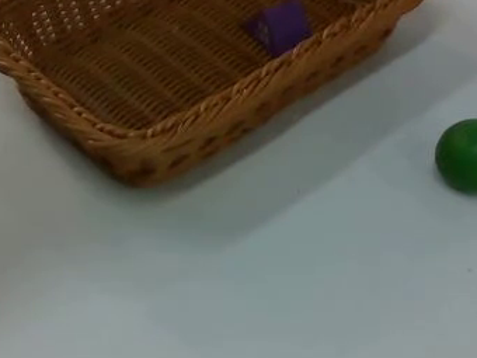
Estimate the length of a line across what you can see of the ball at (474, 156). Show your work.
Real size ~ 4.4 cm
Endpoints: (474, 120), (474, 193)
Size in the image = 193 - 120 = 73 px
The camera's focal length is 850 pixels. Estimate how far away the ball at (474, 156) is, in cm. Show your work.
Depth = focal length * real size / size in the image = 850 * 4.4 / 73 = 51.2 cm
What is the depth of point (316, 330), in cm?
46.4
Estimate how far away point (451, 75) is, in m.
0.605
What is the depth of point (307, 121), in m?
0.578
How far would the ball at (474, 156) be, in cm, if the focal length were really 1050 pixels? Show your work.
Depth = focal length * real size / size in the image = 1050 * 4.4 / 73 = 63.3 cm
